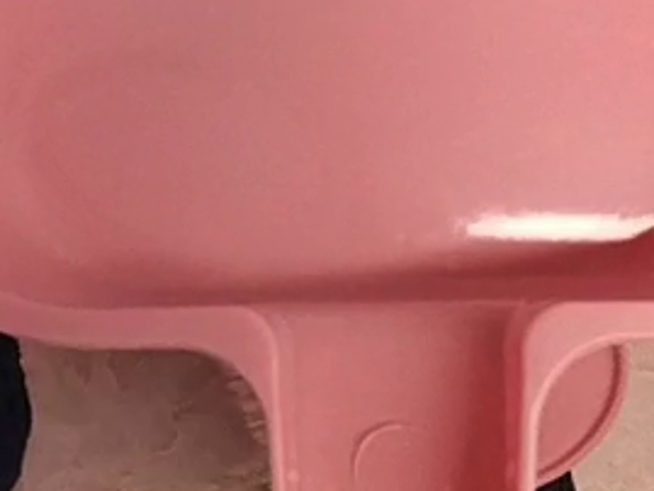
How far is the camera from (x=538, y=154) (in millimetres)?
111

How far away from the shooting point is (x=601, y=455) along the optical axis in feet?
1.27

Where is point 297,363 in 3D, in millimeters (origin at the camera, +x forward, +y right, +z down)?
(81, -3, 11)

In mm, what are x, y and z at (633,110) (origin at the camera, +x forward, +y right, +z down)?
(110, 41, -18)

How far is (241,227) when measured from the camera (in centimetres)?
11.5

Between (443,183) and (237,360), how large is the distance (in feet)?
0.15

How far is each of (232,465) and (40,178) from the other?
255 mm

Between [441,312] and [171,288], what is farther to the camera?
[171,288]

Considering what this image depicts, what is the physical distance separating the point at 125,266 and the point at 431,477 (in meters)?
0.06

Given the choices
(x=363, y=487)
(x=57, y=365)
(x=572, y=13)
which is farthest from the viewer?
(x=57, y=365)

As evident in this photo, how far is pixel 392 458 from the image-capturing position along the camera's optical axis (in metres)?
0.08

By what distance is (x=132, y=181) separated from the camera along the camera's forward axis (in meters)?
0.12

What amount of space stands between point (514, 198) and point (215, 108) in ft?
0.14

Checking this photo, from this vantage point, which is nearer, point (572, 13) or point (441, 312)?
point (441, 312)

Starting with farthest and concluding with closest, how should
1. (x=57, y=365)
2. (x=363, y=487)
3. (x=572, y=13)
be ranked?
(x=57, y=365)
(x=572, y=13)
(x=363, y=487)

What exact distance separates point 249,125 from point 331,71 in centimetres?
1.3

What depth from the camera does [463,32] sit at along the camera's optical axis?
11.1 centimetres

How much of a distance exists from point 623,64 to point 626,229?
0.02 m

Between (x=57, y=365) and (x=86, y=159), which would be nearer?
(x=86, y=159)

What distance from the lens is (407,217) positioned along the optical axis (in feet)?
0.37

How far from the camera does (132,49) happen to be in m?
0.12

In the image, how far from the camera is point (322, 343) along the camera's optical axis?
0.08 metres

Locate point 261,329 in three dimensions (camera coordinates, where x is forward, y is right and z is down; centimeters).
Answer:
(8.1, -0.6, 0.8)
